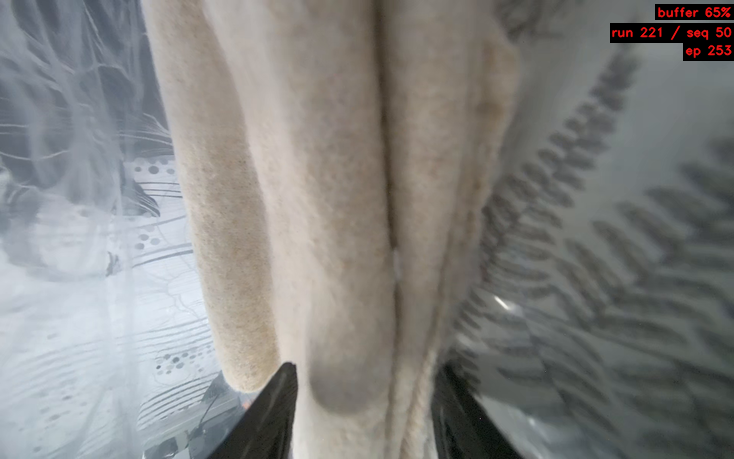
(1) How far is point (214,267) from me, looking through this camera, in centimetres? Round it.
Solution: 14
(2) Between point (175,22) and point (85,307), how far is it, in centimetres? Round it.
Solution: 68
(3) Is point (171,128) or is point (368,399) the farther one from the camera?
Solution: point (171,128)
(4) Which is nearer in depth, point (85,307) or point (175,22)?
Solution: point (175,22)
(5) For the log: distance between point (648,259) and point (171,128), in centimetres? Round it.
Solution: 17
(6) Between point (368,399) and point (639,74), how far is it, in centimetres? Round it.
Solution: 10
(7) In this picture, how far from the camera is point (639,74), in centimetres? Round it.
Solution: 4
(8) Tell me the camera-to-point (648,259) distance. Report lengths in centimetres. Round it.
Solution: 4
